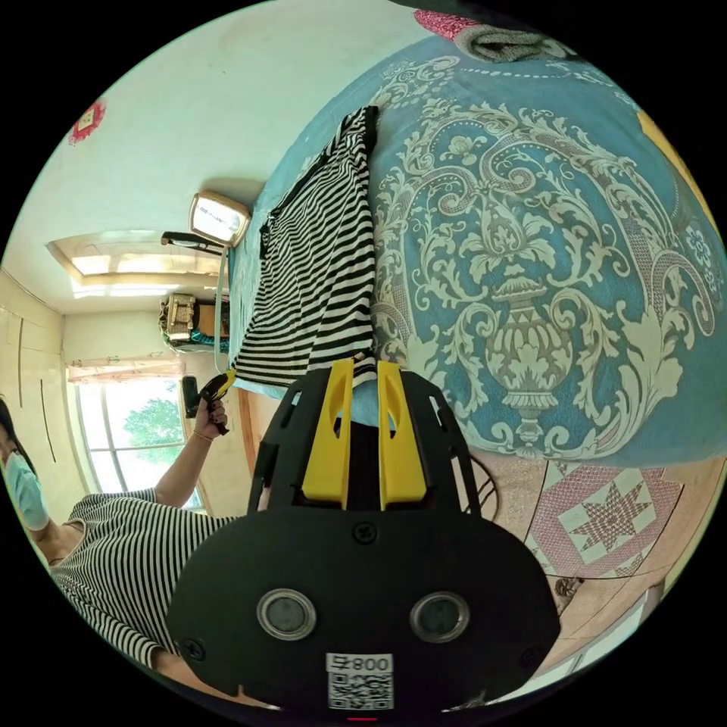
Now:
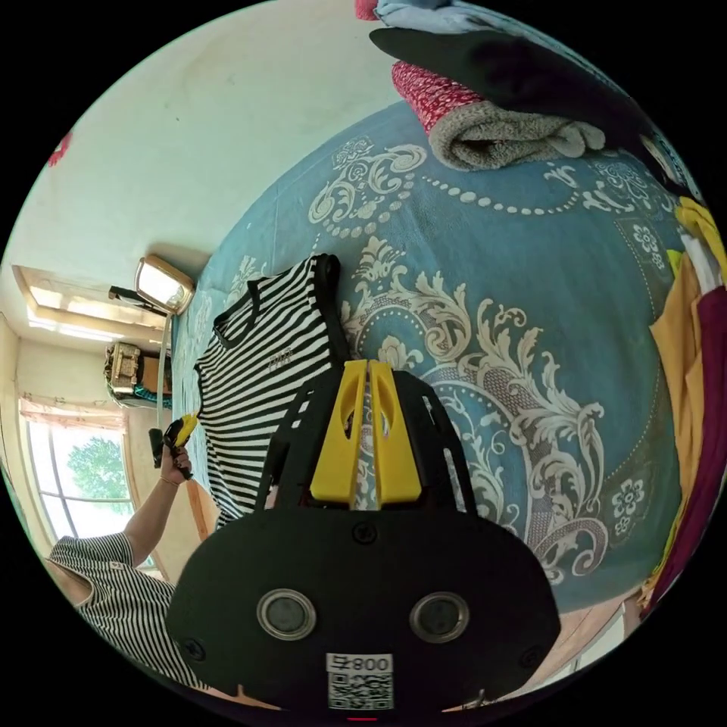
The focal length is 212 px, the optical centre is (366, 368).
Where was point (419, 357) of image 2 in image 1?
[483, 139]
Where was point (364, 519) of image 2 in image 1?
on the gripper
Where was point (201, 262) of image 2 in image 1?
[257, 190]
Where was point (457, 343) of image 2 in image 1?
[509, 126]
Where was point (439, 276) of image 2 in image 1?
[485, 103]
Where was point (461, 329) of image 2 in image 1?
[510, 121]
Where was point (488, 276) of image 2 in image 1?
[520, 100]
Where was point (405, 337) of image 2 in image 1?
[468, 133]
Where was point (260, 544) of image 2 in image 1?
on the gripper
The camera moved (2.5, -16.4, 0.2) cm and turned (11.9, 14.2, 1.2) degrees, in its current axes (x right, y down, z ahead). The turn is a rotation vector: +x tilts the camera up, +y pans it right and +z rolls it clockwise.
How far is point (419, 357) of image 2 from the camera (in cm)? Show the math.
In image 1: (483, 139)
Lens distortion: too large to triangulate
Depth ~ 15.5 cm
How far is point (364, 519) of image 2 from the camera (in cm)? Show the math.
In image 1: it moves with the camera, so can't triangulate
Depth ~ 4.7 cm
